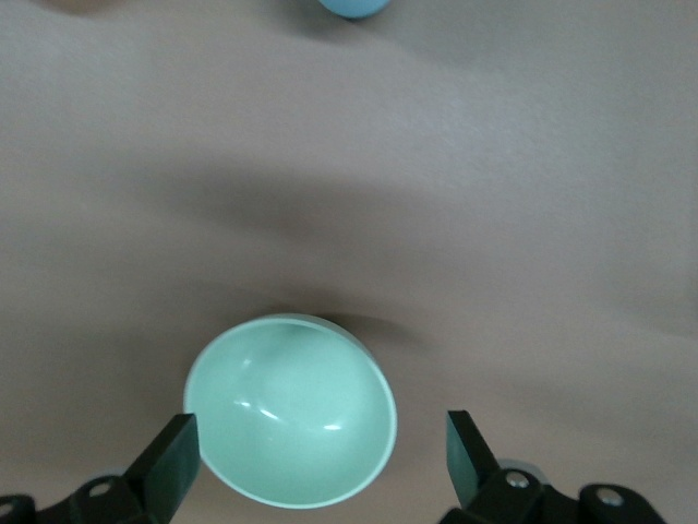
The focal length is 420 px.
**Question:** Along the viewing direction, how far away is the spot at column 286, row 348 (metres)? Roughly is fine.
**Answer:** 0.31 m.

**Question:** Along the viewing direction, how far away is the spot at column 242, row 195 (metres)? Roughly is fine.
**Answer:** 0.29 m.

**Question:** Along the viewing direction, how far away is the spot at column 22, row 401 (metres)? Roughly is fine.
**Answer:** 0.34 m.

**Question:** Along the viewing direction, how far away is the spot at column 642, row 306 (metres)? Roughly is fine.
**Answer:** 0.28 m.

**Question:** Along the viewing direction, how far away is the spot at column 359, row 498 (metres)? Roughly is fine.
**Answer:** 0.34 m.

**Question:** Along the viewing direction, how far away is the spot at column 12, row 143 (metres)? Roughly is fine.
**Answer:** 0.29 m.

